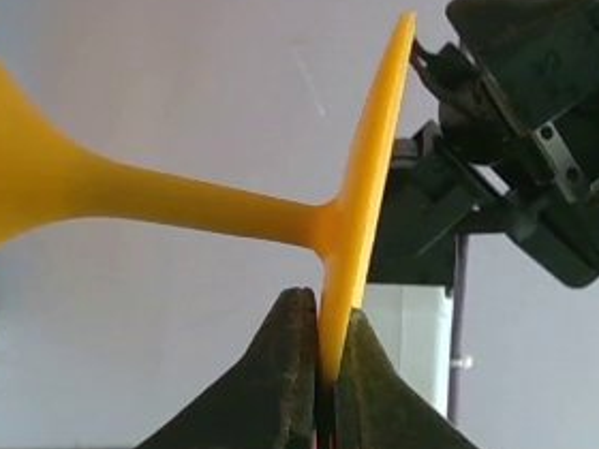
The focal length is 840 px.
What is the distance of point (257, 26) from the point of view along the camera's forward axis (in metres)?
0.797

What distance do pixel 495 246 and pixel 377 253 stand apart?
40.6cm

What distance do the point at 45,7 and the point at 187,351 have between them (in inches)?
14.55

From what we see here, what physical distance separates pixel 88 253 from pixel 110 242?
0.027 metres

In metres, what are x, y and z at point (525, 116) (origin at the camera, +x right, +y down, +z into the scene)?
(0.089, -0.043, 0.327)

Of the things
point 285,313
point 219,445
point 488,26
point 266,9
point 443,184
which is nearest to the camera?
point 219,445

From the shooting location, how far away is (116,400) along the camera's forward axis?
0.890 meters

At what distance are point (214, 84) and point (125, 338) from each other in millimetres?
281

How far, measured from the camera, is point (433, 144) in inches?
16.49

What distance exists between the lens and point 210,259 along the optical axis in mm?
844

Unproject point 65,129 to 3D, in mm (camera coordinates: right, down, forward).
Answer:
(-232, -95, 835)

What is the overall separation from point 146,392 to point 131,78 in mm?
325

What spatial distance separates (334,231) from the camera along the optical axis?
13.2 cm

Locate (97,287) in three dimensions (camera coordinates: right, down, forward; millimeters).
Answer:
(-208, 65, 870)

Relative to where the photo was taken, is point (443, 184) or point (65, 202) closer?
point (65, 202)

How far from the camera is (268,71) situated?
80.3 centimetres

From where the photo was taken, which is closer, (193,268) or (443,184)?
(443,184)

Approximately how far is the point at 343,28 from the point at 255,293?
275 millimetres

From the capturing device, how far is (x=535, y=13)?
0.301m

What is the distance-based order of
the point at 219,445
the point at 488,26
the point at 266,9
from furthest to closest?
the point at 266,9 → the point at 488,26 → the point at 219,445

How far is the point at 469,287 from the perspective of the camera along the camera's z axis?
0.810 metres

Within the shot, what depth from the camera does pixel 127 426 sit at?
2.930ft

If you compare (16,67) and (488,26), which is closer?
(488,26)
